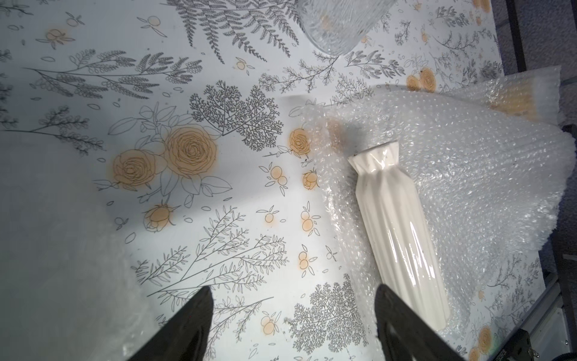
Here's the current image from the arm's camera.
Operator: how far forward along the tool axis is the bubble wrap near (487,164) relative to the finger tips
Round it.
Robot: 21 centimeters
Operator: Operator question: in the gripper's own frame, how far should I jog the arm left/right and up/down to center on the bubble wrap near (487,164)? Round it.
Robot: right: 29 centimeters / down: 3 centimeters
